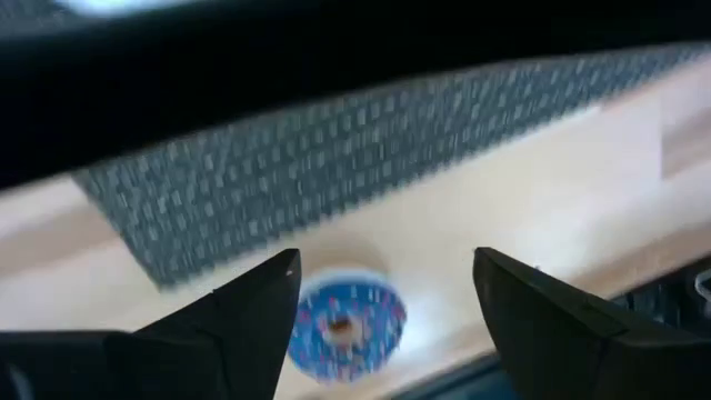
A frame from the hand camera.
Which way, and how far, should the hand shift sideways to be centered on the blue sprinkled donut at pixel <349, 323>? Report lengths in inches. Roughly 0.5 inches left.
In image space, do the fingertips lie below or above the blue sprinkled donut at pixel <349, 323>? In the picture, the fingertips are above the blue sprinkled donut at pixel <349, 323>.
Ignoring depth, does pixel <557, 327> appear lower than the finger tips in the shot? Yes.
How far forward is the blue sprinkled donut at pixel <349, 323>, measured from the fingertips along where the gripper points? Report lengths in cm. The blue sprinkled donut at pixel <349, 323> is 1.7 centimeters ahead.
